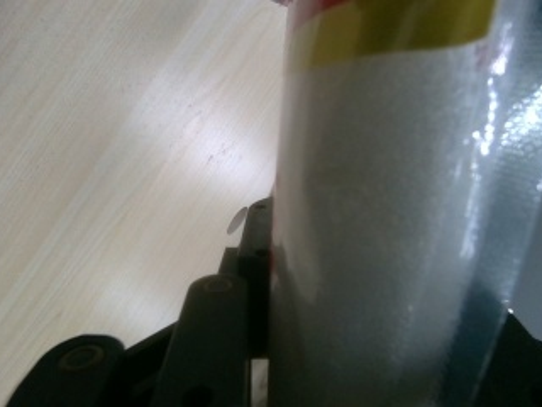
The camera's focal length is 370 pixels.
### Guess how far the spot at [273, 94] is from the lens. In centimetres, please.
40

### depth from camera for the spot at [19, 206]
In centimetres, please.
20

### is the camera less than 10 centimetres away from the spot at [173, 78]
No.

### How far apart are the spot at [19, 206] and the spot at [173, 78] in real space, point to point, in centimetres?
12

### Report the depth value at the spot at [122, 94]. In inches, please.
9

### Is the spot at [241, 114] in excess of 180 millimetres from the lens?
Yes.

